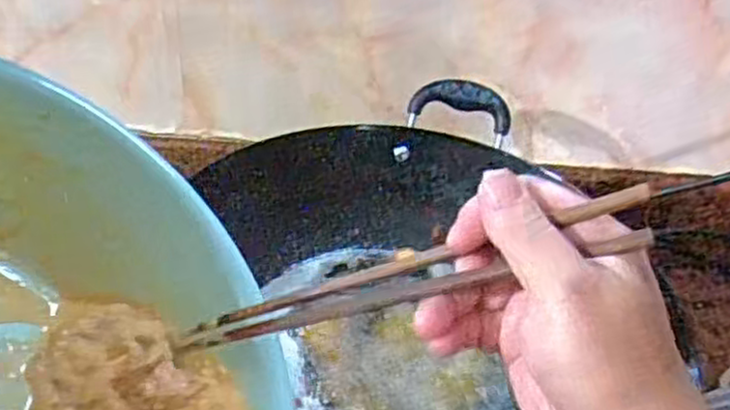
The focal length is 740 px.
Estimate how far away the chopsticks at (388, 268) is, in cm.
33.9
